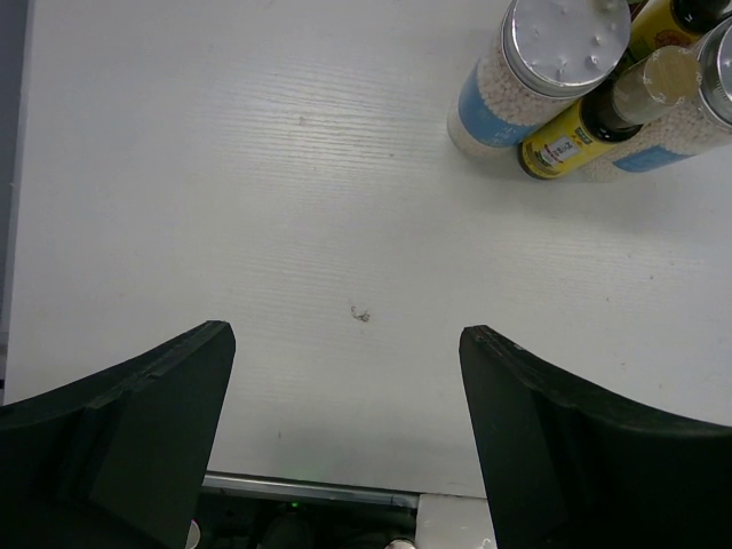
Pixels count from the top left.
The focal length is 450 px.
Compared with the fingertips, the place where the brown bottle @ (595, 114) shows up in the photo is higher.
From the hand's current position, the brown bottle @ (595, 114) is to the right.
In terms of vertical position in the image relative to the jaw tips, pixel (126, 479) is further down.
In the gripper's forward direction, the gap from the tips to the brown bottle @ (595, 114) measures 5.5 inches.
